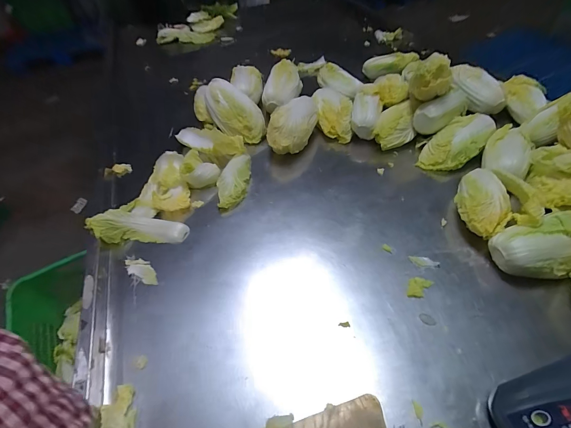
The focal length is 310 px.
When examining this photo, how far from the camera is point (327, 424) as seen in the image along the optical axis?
14.27 inches

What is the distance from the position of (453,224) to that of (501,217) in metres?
0.086

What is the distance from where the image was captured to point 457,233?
575 millimetres

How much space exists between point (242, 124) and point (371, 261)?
479mm

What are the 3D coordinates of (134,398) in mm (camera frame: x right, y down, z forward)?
(-205, 250, 413)

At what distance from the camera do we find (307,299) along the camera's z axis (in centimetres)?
49.3

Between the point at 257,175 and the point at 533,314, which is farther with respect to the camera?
the point at 257,175

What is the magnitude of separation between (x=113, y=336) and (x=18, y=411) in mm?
267

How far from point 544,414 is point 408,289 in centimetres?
20.6

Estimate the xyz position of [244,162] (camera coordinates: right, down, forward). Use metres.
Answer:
(-0.094, -0.119, 0.700)

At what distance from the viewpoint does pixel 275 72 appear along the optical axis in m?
0.882

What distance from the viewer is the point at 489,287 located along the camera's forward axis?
0.490m

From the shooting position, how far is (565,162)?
21.53 inches

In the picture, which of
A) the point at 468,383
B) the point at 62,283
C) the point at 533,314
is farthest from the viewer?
the point at 62,283

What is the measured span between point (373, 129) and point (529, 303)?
0.451 m

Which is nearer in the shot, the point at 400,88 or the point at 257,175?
the point at 257,175

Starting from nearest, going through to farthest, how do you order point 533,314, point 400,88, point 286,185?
point 533,314 → point 286,185 → point 400,88

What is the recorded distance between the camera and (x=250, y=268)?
1.757 feet

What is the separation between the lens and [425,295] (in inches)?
19.17

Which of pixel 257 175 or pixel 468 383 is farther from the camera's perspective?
pixel 257 175

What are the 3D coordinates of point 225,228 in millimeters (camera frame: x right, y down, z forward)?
(-119, 29, 610)

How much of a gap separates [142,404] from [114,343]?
113mm

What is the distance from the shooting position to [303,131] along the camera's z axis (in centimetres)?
71.3
